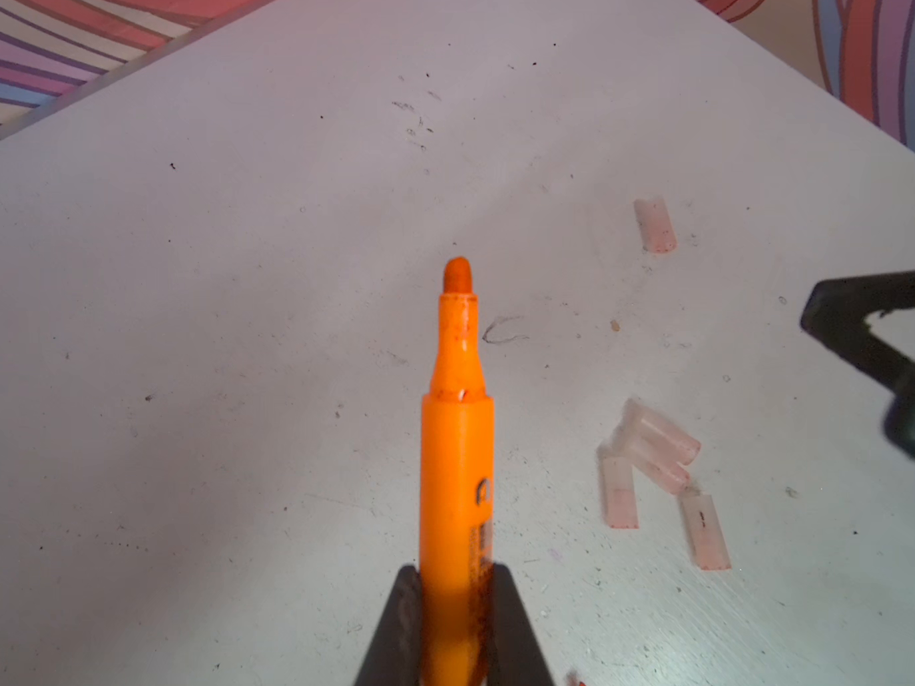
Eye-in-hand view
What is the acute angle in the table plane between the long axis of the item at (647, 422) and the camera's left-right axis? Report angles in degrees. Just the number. 34
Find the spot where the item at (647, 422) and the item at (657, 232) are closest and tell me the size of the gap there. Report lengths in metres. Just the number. 0.107
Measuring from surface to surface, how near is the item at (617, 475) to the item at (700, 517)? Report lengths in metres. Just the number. 0.031
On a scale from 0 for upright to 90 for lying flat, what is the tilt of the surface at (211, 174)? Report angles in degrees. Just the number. 90
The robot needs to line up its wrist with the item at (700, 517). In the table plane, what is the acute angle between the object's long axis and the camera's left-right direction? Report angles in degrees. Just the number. 82
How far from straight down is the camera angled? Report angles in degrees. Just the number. 23
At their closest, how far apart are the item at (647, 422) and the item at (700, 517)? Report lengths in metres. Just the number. 0.017
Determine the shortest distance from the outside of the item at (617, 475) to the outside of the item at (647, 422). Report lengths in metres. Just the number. 0.022
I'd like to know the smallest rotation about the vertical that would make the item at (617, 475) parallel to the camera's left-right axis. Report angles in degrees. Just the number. 90
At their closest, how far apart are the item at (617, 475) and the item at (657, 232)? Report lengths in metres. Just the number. 0.144
